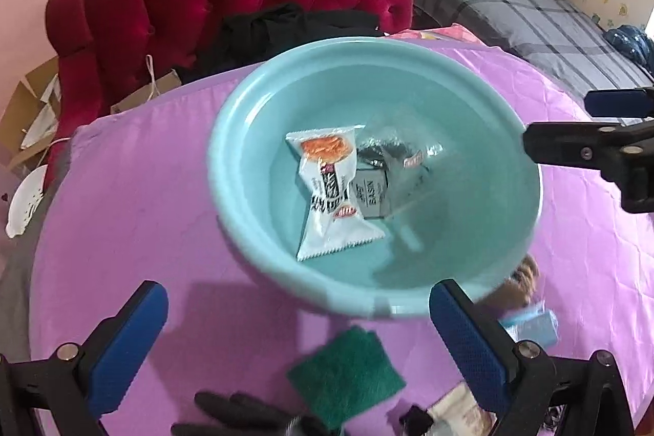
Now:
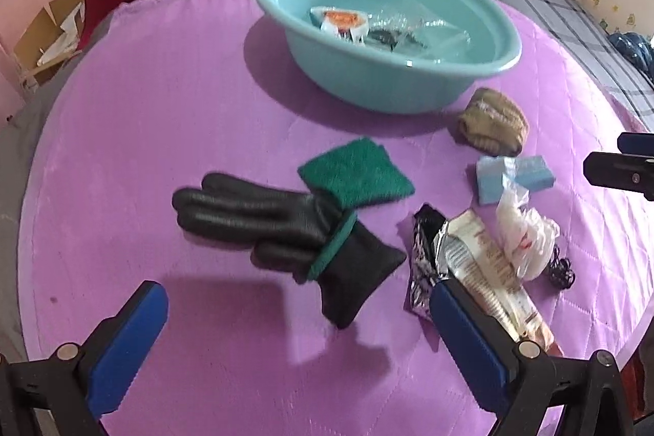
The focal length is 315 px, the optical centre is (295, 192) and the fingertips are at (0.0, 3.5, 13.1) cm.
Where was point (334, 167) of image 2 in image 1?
[322, 376]
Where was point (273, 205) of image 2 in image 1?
out of view
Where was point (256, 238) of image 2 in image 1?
out of view
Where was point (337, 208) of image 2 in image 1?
[325, 428]
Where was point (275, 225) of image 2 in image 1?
out of view
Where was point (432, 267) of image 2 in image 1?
out of view
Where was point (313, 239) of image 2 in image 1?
out of view
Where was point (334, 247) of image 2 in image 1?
out of view
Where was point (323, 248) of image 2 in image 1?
out of view
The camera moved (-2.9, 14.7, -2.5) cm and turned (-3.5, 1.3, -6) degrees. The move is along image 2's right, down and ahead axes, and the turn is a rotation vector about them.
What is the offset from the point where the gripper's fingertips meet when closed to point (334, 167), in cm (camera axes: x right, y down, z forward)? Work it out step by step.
Match in image 1: (322, 376)
Lens distortion: too large to triangulate
Depth by eye ≈ 24.6 cm
Right of the camera = (x - centre x) * depth / focal length = (334 - 295) * 24.6 / 315 = 3.0 cm
Down from the camera = (y - centre y) * depth / focal length = (167 - 192) * 24.6 / 315 = -2.0 cm
Offset = (right, down, depth) - fingertips = (3.0, -2.0, 24.6) - (0.0, 3.5, 13.1) = (3.0, -5.5, 11.5) cm
If I closed now, would that point be between the fingertips? no
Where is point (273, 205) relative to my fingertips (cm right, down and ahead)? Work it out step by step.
Match in image 1: out of view, so can't triangulate
Depth by eye ≈ 20.2 cm
Right of the camera = (x - centre x) * depth / focal length = (273 - 295) * 20.2 / 315 = -1.4 cm
Down from the camera = (y - centre y) * depth / focal length = (205 - 192) * 20.2 / 315 = 0.8 cm
Offset = (right, down, depth) - fingertips = (-1.4, 0.8, 20.2) - (0.0, 3.5, 13.1) = (-1.4, -2.7, 7.1) cm
If I closed now, would that point be between the fingertips? no
